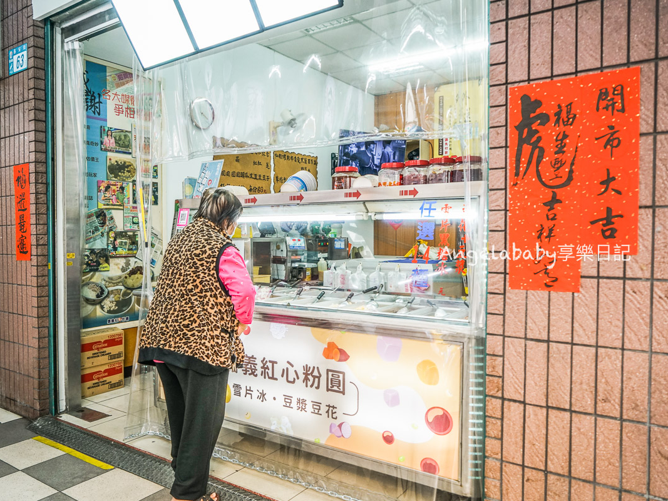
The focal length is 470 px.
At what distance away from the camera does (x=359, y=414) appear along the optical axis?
97.4 inches

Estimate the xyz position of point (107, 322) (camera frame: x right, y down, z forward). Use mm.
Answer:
(-2144, 683, 4341)

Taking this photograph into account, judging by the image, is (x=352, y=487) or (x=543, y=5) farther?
(x=352, y=487)

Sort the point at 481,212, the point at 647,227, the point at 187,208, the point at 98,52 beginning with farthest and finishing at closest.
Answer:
the point at 98,52, the point at 187,208, the point at 481,212, the point at 647,227

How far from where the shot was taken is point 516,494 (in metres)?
1.84

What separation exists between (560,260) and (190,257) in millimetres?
1523

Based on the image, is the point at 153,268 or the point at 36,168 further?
the point at 153,268

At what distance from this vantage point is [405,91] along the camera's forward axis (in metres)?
2.30

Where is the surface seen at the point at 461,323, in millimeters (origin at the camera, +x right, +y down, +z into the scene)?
(609, 350, 2267)

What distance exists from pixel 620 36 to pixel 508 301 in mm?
987

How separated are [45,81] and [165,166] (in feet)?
4.68

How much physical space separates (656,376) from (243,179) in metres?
3.15

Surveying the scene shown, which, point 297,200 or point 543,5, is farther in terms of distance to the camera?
point 297,200

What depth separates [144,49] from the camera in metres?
2.92

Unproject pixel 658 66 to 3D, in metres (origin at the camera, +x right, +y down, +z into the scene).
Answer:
(1.05, -0.60, 1.55)

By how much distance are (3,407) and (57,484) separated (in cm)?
164

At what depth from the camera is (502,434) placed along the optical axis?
186cm

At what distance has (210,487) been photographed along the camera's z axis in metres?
2.50

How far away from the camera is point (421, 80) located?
7.48ft

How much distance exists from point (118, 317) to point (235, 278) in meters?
2.90

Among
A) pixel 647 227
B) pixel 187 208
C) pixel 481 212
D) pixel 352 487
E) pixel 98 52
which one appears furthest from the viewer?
pixel 98 52

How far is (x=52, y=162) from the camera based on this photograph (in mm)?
3437

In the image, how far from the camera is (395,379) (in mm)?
2374
